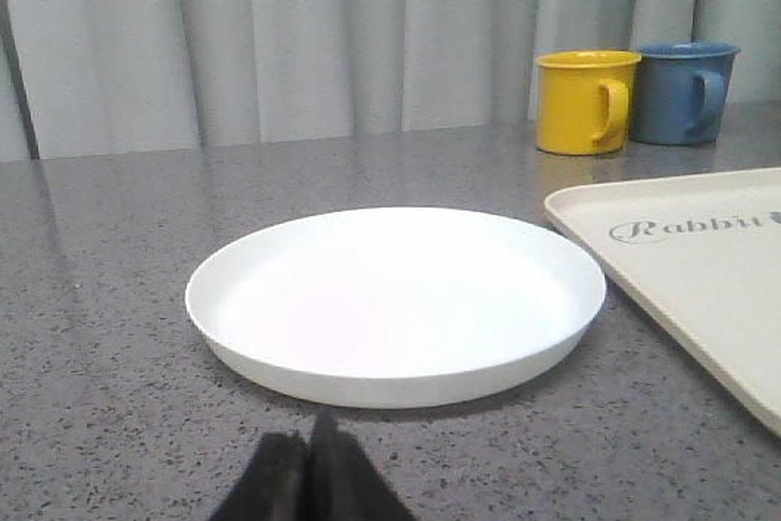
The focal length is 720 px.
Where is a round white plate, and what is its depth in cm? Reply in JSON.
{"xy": [366, 308], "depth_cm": 34.5}
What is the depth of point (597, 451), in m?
0.237
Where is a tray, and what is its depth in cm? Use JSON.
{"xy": [687, 243], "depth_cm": 37.9}
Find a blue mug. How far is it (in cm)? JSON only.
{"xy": [681, 81], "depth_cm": 54.4}
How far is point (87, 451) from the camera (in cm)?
25.8
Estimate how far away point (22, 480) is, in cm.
24.5
